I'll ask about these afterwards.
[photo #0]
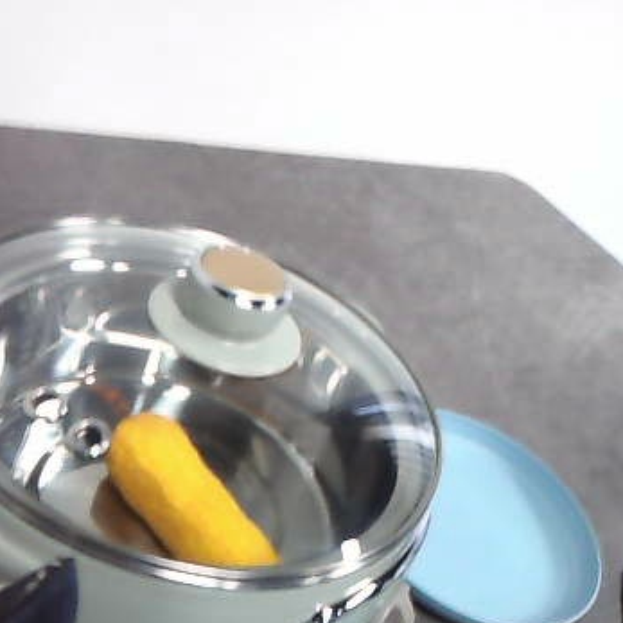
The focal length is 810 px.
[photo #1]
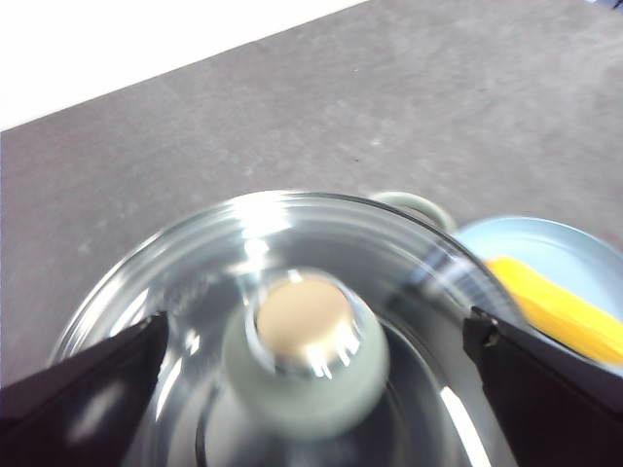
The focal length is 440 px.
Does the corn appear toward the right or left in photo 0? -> Left
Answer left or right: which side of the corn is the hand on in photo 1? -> Left
